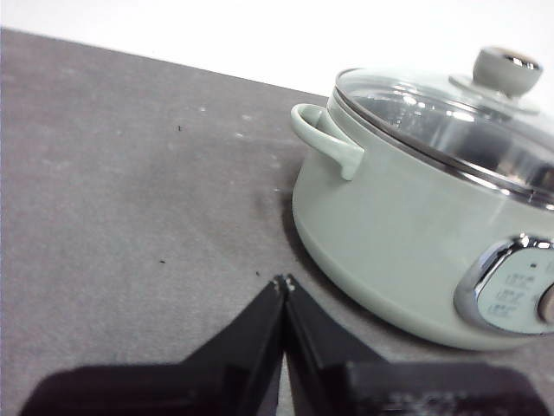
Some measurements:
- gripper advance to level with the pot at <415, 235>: 10.8 centimeters
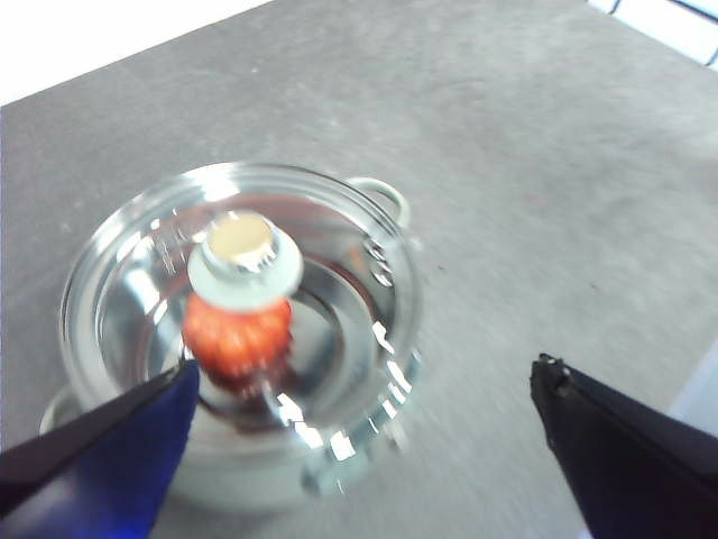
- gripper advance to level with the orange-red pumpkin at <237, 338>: 22.0 centimeters
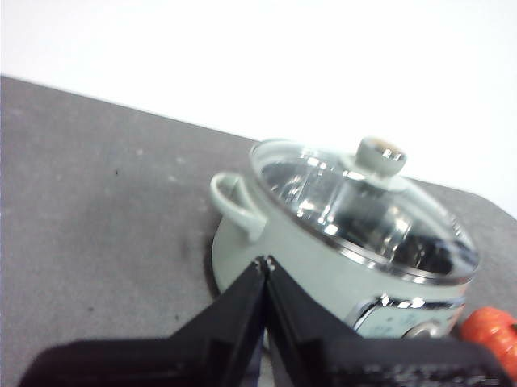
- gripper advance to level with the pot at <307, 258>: 12.9 centimeters
